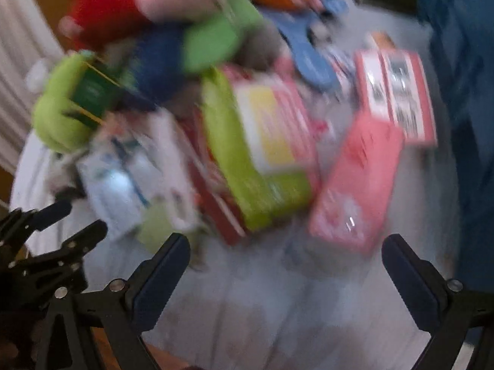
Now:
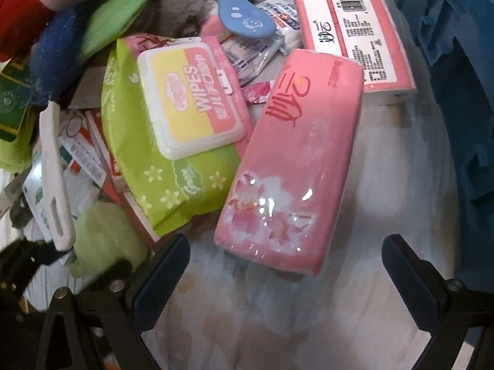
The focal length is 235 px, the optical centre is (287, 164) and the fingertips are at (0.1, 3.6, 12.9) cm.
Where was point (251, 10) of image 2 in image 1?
[319, 60]
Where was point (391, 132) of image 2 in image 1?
[415, 172]
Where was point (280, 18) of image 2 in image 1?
[338, 67]
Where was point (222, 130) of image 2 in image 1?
[300, 160]
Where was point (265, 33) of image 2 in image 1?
[329, 83]
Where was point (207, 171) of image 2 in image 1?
[287, 188]
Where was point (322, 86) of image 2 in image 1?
[379, 142]
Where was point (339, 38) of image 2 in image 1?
[388, 100]
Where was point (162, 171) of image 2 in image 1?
[257, 183]
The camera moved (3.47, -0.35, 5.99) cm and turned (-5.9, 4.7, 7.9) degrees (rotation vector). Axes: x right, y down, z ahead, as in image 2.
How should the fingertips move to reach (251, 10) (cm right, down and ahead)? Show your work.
In image 1: (319, 60)
Lens distortion: too large to triangulate
Depth by eye ≈ 21.0 cm
Right of the camera ≈ -3.8 cm
Down from the camera ≈ -16.4 cm
Offset = (right, down, depth) − fingertips = (-3.8, -16.4, 21.0) − (0.1, 3.6, 12.9) = (-3.9, -20.0, 8.1) cm
Between the fingers? no
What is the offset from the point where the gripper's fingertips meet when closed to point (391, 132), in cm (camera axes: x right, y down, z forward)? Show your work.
In image 1: (415, 172)
Lens distortion: too large to triangulate
Depth by eye ≈ 20.4 cm
Right of the camera ≈ 9.8 cm
Down from the camera ≈ -3.0 cm
Offset = (right, down, depth) − fingertips = (9.8, -3.0, 20.4) − (0.1, 3.6, 12.9) = (9.7, -6.6, 7.5) cm
Between the fingers? no
